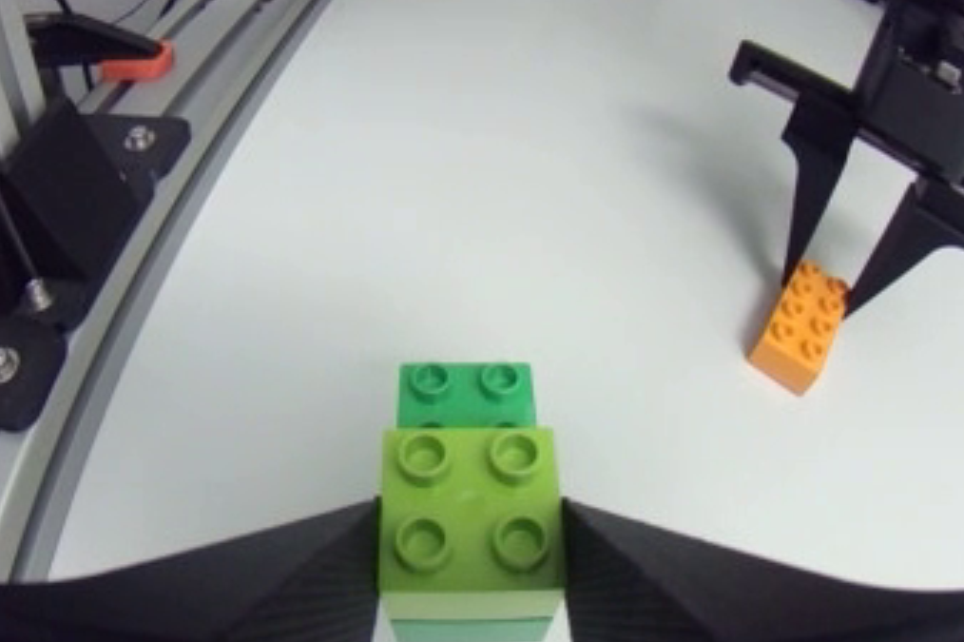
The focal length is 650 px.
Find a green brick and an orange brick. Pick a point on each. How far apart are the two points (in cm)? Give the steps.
Green brick: pixel (460, 395), depth ≈ 14.6 cm
Orange brick: pixel (788, 352), depth ≈ 26.6 cm
Difference in the image plane ≈ 14.1 cm
Depth difference = 26.6 − 14.6 = 12.0 cm
Straight-line distance = √(difference in the image plane² + depth difference²) = √(14.1² + 12.0²) = 18.5 cm
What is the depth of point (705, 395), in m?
0.265
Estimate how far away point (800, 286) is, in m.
0.283
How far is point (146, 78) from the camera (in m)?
0.281
